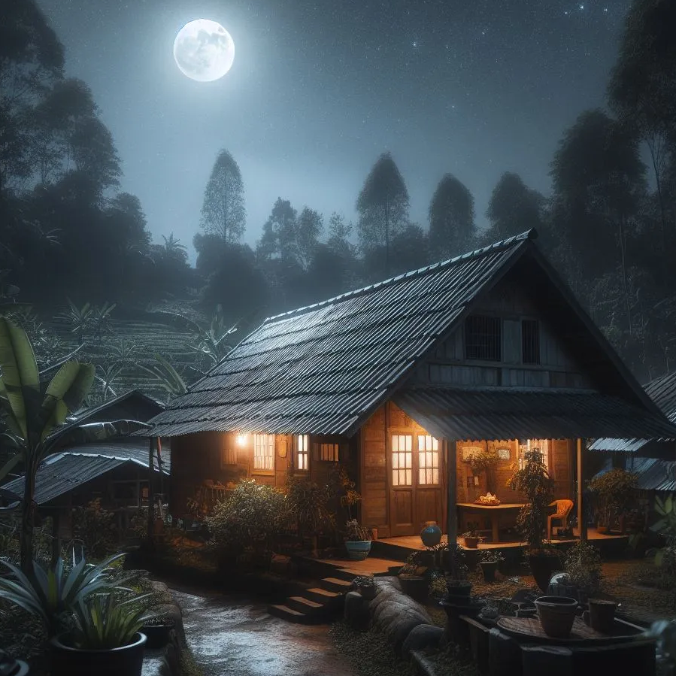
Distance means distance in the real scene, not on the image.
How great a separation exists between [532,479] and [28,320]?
40.7 metres

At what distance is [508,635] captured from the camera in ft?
23.6

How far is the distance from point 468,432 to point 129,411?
18.8m

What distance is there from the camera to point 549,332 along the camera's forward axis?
55.4 ft

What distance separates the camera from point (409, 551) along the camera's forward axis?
13.9 m

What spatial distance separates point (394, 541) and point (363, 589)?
362 centimetres

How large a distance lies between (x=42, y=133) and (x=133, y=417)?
138 feet

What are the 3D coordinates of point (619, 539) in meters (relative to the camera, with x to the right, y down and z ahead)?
(6.36, 4.55, 16.57)

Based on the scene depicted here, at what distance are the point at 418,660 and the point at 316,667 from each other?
1.69 meters

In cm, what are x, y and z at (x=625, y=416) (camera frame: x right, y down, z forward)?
(635, 173, 1626)

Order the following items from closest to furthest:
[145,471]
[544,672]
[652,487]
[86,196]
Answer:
[544,672] → [652,487] → [145,471] → [86,196]

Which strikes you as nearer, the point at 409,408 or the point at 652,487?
the point at 409,408

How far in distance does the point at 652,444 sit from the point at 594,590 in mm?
11157

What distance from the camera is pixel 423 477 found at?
52.9 feet

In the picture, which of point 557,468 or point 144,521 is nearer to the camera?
point 557,468

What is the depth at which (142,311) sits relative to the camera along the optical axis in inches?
2711

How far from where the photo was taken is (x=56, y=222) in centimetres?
6346

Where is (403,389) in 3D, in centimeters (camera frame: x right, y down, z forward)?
(127, 101, 1441)

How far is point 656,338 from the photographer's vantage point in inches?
1777

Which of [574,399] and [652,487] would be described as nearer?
[574,399]

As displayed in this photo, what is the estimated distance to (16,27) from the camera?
46304mm

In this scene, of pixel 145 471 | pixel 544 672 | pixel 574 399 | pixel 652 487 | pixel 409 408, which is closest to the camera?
pixel 544 672

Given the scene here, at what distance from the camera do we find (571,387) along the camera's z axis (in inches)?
673
